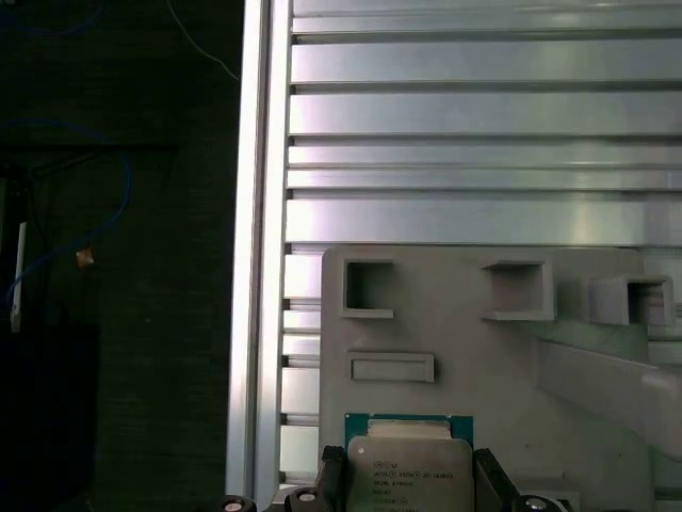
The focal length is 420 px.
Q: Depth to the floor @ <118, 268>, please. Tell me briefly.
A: Roughly 110.3 centimetres.
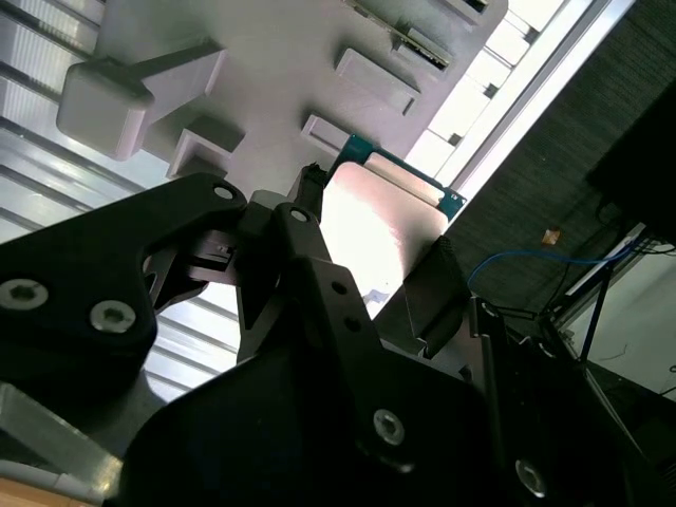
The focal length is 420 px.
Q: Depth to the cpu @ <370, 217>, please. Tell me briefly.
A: Roughly 14.4 centimetres.
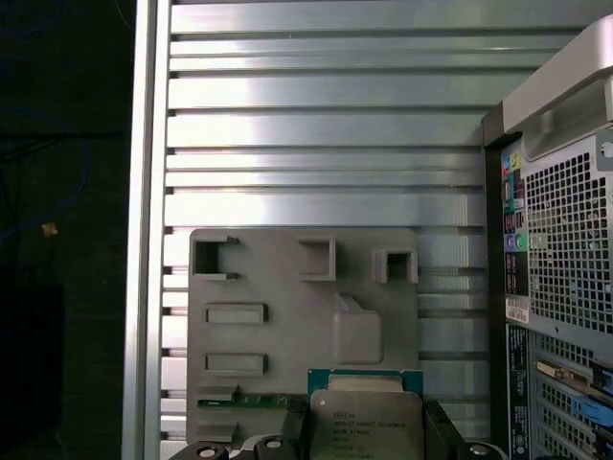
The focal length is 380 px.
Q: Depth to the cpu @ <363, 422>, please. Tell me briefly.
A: Roughly 12.0 centimetres.
